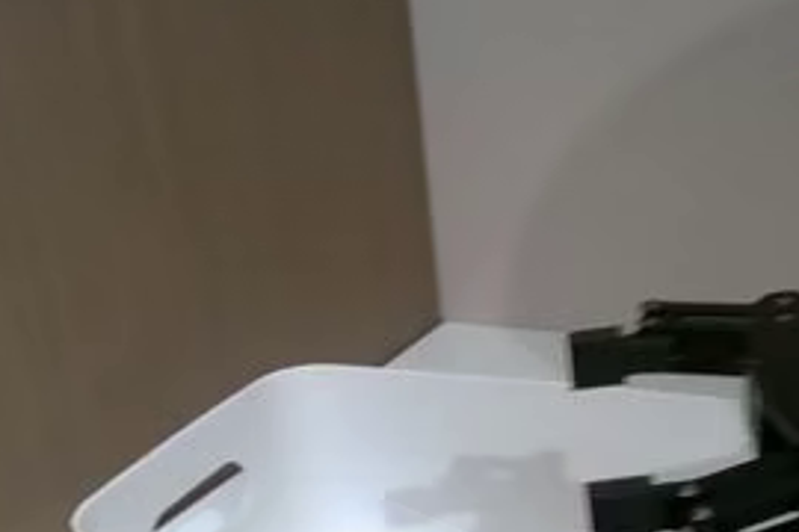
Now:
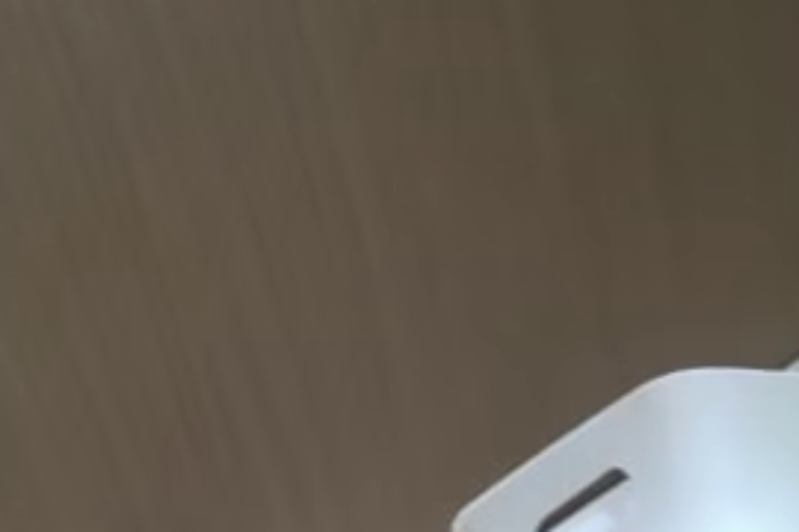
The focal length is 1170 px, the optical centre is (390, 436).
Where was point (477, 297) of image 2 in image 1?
[86, 286]
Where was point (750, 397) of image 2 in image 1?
[359, 390]
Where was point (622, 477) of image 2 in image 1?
[237, 469]
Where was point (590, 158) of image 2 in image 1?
[199, 152]
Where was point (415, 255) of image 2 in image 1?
[21, 239]
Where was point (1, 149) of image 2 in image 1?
out of view
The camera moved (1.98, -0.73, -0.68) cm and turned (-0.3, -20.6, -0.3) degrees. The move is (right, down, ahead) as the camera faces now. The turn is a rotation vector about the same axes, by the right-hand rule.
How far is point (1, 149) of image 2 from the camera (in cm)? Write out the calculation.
In image 1: out of view, so can't triangulate
Depth ≈ 49.1 cm
